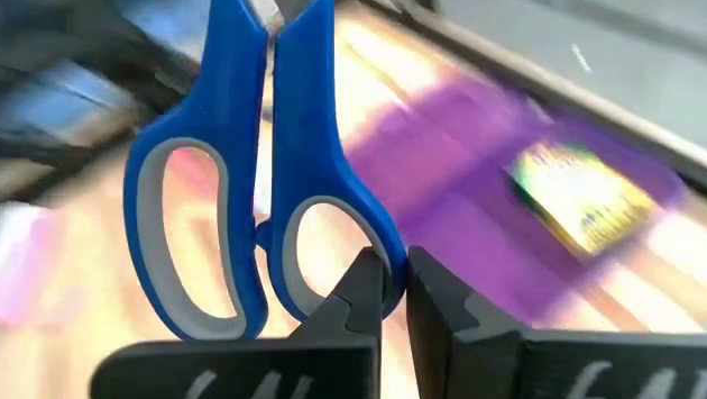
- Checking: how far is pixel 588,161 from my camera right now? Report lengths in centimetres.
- It's roughly 32.6 centimetres from the lens.
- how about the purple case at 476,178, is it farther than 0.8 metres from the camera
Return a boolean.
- false
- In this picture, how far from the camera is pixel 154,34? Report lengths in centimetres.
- That's 53.1 centimetres.
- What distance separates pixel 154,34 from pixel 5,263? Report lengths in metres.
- About 0.361 metres apart.
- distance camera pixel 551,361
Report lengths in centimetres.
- Around 3.4 centimetres.
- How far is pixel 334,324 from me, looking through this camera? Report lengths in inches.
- Around 2.4 inches.
